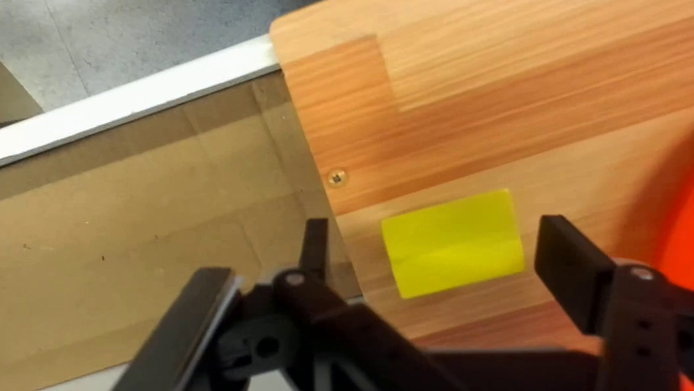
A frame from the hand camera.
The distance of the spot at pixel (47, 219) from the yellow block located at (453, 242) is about 10.2 inches.
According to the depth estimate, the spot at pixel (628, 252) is 7.6 inches from the camera.
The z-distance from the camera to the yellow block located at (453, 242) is 7.6 inches.
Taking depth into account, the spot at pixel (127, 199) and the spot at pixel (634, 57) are 10.9 inches apart.
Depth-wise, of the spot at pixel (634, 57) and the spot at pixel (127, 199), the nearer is the spot at pixel (634, 57).
